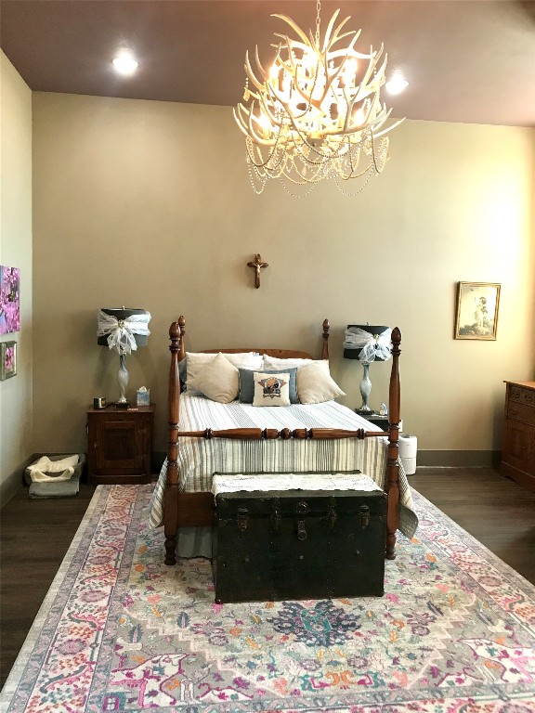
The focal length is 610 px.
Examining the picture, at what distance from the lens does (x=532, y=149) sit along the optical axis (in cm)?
580

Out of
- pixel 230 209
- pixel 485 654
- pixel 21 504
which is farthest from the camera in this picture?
pixel 230 209

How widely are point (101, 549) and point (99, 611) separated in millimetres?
766

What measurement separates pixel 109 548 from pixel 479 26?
3.88 m

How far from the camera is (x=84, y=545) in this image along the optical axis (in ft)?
12.4

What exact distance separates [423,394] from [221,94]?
322cm

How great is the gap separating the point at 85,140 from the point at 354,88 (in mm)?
2914

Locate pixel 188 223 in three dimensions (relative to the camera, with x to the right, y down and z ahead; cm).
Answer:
(-70, -118, 544)

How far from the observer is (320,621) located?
9.64 feet

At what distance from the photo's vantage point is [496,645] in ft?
9.09

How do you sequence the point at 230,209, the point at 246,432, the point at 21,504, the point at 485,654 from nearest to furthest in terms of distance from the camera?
the point at 485,654, the point at 246,432, the point at 21,504, the point at 230,209

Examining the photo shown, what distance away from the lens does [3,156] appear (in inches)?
174

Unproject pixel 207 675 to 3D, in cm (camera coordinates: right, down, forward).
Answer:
(-24, 130, 250)

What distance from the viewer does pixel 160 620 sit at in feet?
9.57

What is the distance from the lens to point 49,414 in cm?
536

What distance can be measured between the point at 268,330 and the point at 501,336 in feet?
7.39

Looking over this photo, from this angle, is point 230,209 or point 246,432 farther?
point 230,209

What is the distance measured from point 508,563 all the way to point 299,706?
6.26 ft

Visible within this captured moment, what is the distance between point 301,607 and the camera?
3076 millimetres

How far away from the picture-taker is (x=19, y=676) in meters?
2.46

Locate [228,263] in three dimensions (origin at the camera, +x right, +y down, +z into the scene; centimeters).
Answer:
(-35, -84, 551)

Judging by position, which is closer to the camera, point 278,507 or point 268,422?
point 278,507
